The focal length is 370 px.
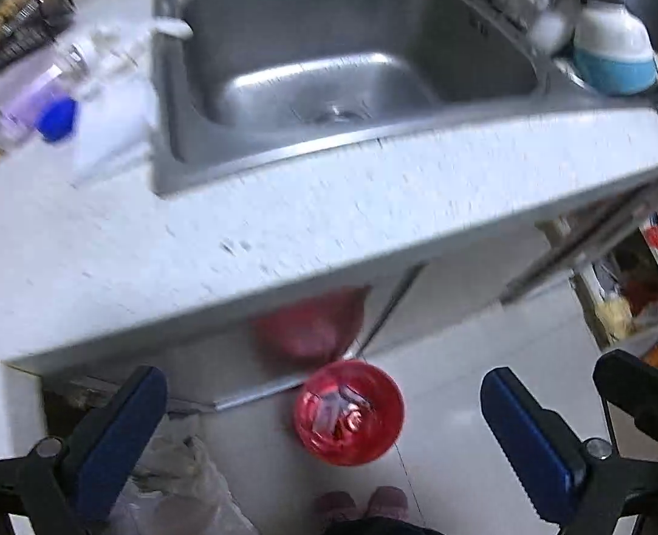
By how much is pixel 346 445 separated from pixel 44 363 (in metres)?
0.74

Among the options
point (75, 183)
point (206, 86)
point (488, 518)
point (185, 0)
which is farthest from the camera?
point (488, 518)

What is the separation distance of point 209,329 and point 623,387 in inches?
8.82

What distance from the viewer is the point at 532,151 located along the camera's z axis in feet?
0.87

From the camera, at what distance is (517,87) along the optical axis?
0.37 m

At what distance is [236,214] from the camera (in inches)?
8.88

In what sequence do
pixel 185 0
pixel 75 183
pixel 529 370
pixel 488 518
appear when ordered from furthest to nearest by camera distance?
pixel 529 370
pixel 488 518
pixel 185 0
pixel 75 183

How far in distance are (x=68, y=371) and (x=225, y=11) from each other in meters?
0.48

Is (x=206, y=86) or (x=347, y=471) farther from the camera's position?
(x=347, y=471)

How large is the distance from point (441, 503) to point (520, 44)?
1.00 meters

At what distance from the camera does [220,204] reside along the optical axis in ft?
0.75

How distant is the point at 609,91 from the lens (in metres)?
0.32

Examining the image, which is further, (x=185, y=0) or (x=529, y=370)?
(x=529, y=370)

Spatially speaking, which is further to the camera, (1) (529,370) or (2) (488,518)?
(1) (529,370)

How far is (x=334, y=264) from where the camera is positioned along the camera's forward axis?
21.7 cm

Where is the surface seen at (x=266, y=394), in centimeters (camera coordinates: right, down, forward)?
(-15.2, 31.2, 85.9)

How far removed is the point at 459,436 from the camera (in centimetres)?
87.4

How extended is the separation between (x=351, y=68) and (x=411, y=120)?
378 mm

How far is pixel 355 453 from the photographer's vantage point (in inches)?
28.37

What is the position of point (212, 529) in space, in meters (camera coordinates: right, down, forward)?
(-0.244, 0.562, 0.618)

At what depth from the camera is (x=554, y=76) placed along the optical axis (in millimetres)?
324

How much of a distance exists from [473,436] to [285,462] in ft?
1.64

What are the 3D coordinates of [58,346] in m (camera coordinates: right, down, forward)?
(-0.171, 0.051, 0.184)
